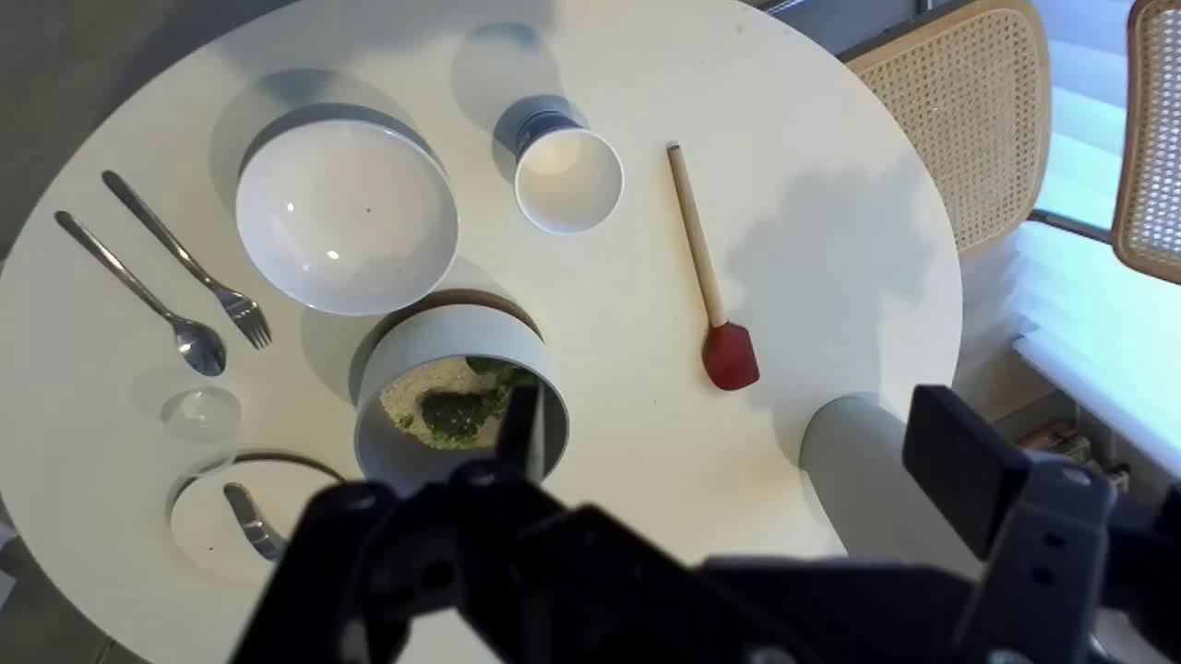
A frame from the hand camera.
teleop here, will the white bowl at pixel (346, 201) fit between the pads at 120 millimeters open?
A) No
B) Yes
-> A) No
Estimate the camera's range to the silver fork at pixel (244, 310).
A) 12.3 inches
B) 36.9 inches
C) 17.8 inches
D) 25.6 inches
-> D) 25.6 inches
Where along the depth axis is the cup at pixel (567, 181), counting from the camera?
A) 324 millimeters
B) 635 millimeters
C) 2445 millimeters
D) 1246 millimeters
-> B) 635 millimeters
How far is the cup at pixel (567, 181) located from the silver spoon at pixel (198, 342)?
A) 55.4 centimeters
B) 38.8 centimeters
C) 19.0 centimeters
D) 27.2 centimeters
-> B) 38.8 centimeters
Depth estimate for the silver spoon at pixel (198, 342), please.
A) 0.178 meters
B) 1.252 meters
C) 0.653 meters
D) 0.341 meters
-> C) 0.653 meters
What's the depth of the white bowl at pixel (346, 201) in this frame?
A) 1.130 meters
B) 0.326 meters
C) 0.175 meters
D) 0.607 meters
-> D) 0.607 meters
